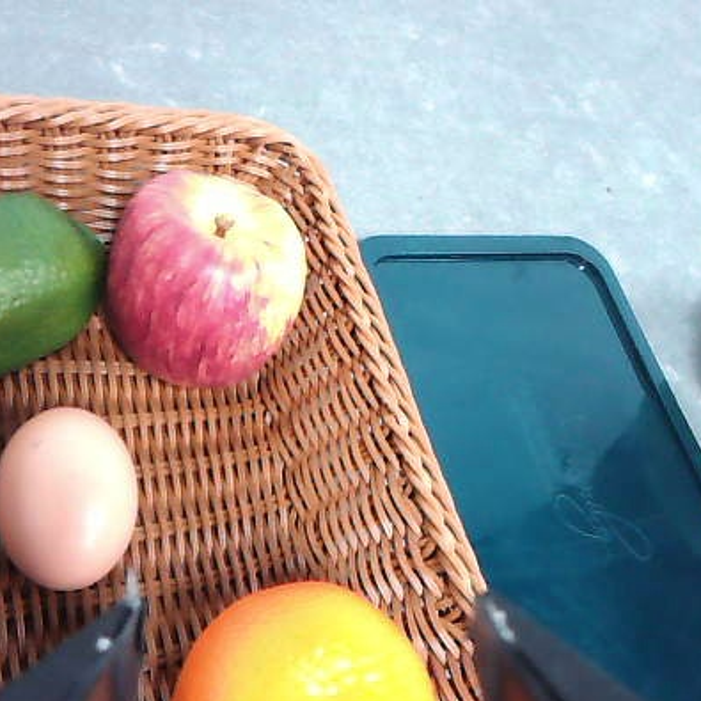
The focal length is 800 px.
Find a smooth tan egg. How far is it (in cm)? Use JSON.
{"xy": [64, 478], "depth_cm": 24.7}
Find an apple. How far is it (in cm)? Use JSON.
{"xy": [206, 284], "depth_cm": 26.7}
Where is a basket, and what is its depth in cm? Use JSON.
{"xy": [291, 474], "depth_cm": 31.6}
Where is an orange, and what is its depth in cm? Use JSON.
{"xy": [304, 700], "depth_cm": 22.0}
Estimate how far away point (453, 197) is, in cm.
45.1
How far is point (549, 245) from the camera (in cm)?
44.5
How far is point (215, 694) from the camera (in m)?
0.22
